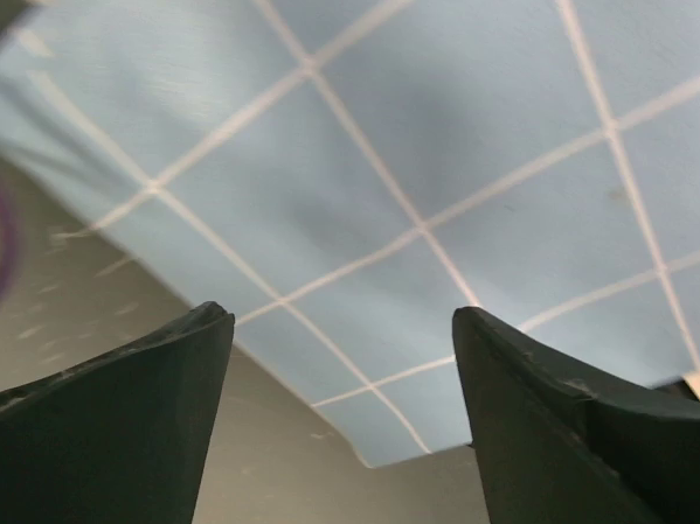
- The point at (241, 47) is how far from the camera? Reply in plain English.
- It's 16 centimetres away.
- The point at (406, 23) is how far from the camera? Reply in plain English.
- It's 16 centimetres away.
- The point at (305, 280) is how far from the camera? Reply in plain English.
- It's 23 centimetres away.
- The point at (75, 35) is how far from the camera? Reply in plain English.
- It's 16 centimetres away.
- The point at (449, 27) is how far from the camera? Reply in plain English.
- It's 16 centimetres away.
- The point at (22, 39) is how far from the camera? Reply in plain English.
- It's 17 centimetres away.
